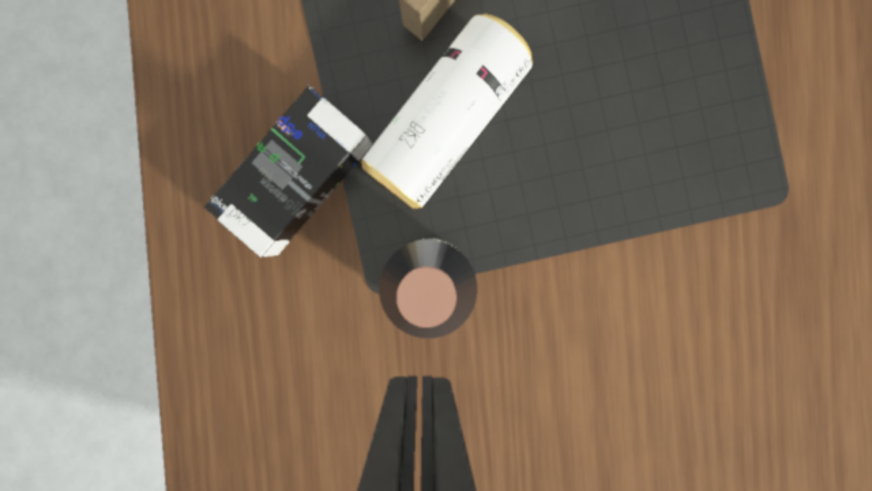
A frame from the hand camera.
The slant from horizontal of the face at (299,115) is 0°.
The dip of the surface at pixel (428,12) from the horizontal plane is 89°.
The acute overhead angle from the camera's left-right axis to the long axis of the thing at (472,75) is 52°.
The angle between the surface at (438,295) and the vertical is 90°.
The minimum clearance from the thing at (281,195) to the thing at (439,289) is 70 mm.
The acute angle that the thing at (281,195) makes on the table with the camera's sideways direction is 49°.
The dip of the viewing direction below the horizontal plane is 89°.
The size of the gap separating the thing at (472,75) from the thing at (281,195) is 7 mm.
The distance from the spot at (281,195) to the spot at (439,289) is 153 mm.
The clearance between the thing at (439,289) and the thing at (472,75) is 23 mm.
